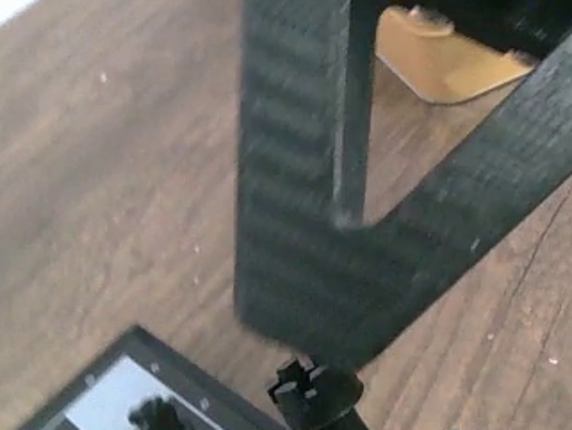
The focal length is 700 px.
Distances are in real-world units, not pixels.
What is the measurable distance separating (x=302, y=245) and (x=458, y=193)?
1.7 centimetres

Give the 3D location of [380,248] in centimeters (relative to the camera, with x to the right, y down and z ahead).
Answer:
(1.0, 0.3, 6.9)

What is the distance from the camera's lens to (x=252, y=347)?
31.2 cm

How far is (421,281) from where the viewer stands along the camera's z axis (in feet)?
0.23

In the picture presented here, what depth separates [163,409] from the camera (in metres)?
0.25

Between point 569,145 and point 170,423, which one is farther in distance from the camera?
point 170,423

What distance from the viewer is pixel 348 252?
0.231ft

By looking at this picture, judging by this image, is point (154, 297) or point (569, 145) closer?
point (569, 145)

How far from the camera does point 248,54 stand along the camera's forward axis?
0.230ft

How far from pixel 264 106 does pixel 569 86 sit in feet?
0.10

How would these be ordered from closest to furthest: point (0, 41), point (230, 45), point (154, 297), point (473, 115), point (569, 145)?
point (569, 145)
point (154, 297)
point (473, 115)
point (230, 45)
point (0, 41)

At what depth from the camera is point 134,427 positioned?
0.912ft

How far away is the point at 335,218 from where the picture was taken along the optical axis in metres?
0.07

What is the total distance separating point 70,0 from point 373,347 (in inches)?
24.81

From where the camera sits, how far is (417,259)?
0.07m

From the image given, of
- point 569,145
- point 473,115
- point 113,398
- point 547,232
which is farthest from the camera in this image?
point 473,115

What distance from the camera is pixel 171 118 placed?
18.15 inches

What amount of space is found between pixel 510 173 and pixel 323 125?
19mm

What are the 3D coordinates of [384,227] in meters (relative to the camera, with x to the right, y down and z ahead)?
(0.010, 0.001, 0.069)

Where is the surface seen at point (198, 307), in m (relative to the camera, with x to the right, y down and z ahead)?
(-0.040, 0.044, 0.338)

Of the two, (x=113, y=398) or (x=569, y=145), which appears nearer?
(x=569, y=145)

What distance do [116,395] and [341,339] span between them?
0.24 metres
